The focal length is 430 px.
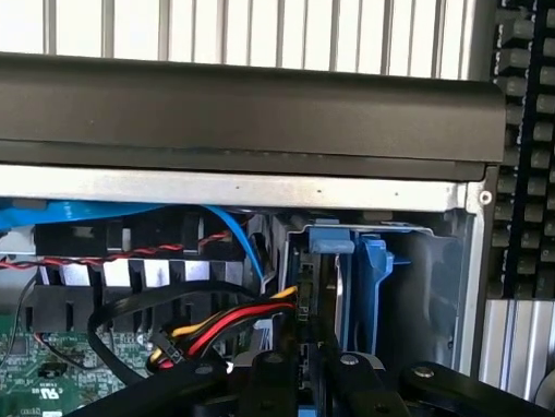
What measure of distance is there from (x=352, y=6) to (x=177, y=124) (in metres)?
0.23

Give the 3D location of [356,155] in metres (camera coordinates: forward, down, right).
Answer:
(0.151, -0.019, 0.027)

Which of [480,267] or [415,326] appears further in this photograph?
[415,326]

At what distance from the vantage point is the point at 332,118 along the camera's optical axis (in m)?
0.15

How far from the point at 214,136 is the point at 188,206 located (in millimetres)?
75

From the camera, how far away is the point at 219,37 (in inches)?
12.16

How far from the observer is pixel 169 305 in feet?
0.74

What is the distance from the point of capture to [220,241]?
0.716ft

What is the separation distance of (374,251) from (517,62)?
20.3 centimetres

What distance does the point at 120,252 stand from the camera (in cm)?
18.9

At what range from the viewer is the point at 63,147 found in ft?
0.46

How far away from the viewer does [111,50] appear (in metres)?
0.30

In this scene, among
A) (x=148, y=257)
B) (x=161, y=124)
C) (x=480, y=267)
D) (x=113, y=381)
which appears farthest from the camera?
(x=113, y=381)

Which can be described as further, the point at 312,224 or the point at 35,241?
the point at 35,241

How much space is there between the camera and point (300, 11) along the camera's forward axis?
0.31 meters

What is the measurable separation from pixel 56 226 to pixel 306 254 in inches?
4.99

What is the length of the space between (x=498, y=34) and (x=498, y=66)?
22mm

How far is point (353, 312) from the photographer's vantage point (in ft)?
0.72

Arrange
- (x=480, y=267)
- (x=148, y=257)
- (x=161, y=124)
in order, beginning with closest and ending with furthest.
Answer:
(x=161, y=124), (x=480, y=267), (x=148, y=257)

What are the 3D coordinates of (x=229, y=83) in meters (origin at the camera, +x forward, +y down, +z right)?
(0.146, -0.043, -0.016)

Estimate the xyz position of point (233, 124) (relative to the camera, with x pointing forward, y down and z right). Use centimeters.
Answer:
(14.5, -2.8, -1.5)

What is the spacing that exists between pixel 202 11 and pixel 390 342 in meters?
0.25

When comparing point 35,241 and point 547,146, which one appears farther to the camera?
point 547,146
